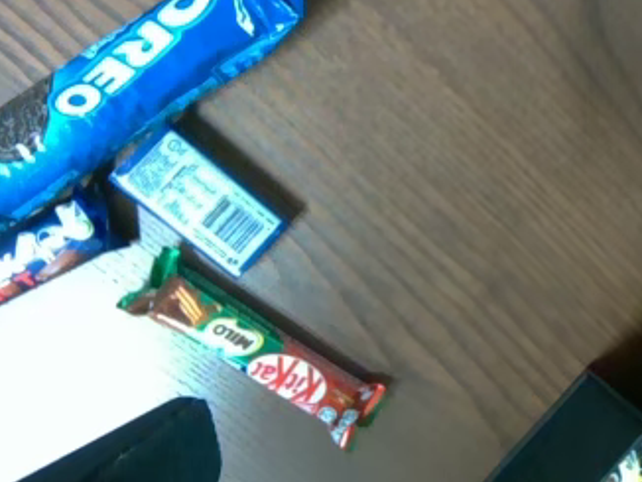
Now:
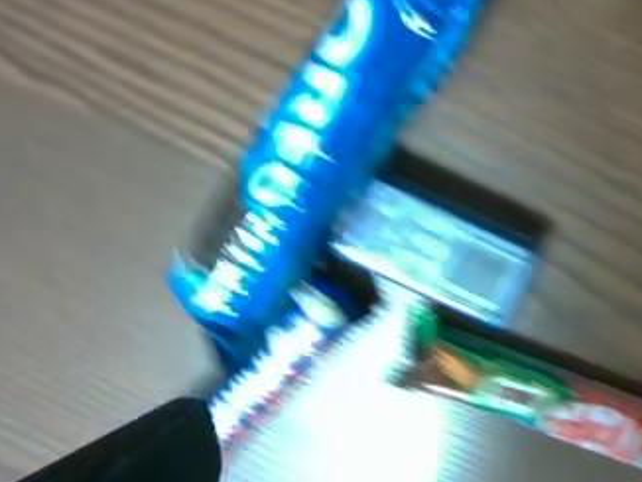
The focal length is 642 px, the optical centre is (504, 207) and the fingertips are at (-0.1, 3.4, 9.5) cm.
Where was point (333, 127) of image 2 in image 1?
[148, 71]
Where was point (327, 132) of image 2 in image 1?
[143, 75]
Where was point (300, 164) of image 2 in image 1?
[109, 92]
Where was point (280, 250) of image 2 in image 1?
[62, 156]
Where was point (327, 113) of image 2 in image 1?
[149, 60]
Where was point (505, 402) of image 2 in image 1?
[222, 341]
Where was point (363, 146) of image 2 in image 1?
[168, 98]
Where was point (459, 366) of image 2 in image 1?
[192, 302]
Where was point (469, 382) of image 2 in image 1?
[196, 318]
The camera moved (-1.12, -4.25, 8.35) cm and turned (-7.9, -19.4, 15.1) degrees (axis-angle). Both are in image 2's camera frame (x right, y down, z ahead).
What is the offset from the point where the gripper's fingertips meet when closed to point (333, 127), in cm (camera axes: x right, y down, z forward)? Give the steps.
Match in image 1: (148, 71)
Lens distortion: small
Corrected for the turn = (148, 71) rotated by (7.9, 19.4, -15.1) degrees = (357, 61)
Disparity in y = 61 - 127 = -66 px
Pixels from centre = 61 - 207 = -146 px
Depth = (focal length × move down - pixels from centre × move ahead) / disparity = (642 × (-4.25) - (-146) × 8.35) / (-66) = (-2728.5 - (-1219.1)) / (-66) = -1509.4 / (-66) = 22.9 cm
Right of the camera = (x - centre x) × depth / focal length = (333 - 504) × 22.9 / 642 = -6.1 cm
Down from the camera = (y - centre y) × depth / focal length = (127 - 207) × 22.9 / 642 = -2.9 cm
Offset = (right, down, depth) - fingertips = (-6.1, -2.9, 22.9) - (-0.1, 3.4, 9.5) = (-6.0, -6.3, 13.4) cm
Between the fingers? no
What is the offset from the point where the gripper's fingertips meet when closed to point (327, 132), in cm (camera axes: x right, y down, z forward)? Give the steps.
Match in image 1: (143, 75)
Lens distortion: small
Corrected for the turn = (143, 75) rotated by (7.9, 19.4, -15.1) degrees = (354, 66)
Disparity in y = 66 - 132 = -66 px
Pixels from centre = 66 - 207 = -141 px
Depth = (focal length × move down - pixels from centre × move ahead) / disparity = (642 × (-4.25) - (-141) × 8.35) / (-66) = (-2728.5 - (-1177.35)) / (-66) = -1551.15 / (-66) = 23.5 cm
Right of the camera = (x - centre x) × depth / focal length = (327 - 504) × 23.5 / 642 = -6.5 cm
Down from the camera = (y - centre y) × depth / focal length = (132 - 207) × 23.5 / 642 = -2.7 cm
Offset = (right, down, depth) - fingertips = (-6.5, -2.7, 23.5) - (-0.1, 3.4, 9.5) = (-6.4, -6.1, 14.0) cm
Between the fingers? no
